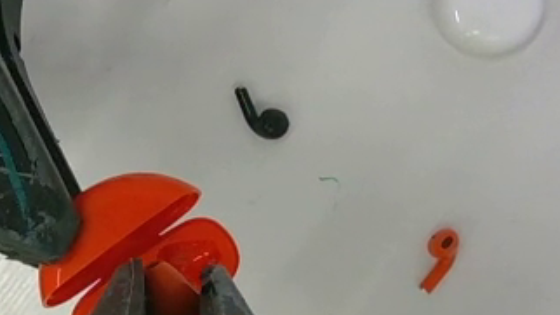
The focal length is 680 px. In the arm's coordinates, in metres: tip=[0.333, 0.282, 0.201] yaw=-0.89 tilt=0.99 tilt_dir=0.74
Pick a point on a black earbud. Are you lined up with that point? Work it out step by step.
Black earbud: at (272, 124)
Going straight down, the gripper lands at: (177, 277)
Gap right in the image ≈ 0.030 m
Gap up in the image ≈ 0.072 m
Image right, in the arm's axes = (cos(yaw), sin(yaw)) = (cos(-0.89), sin(-0.89)) = (0.629, -0.777)
Image up, in the arm's axes = (-sin(yaw), cos(yaw)) = (0.777, 0.629)
Move = gap right * image right + gap up * image up = 0.030 * (0.629, -0.777) + 0.072 * (0.777, 0.629) = (0.075, 0.022) m
New position = tip + move = (0.333, 0.282) + (0.075, 0.022) = (0.408, 0.304) m
Distance to move = sqrt(0.075^2 + 0.022^2) = 0.078 m
Lined up (within 0.02 m)? 0.078 >= 0.02, so no
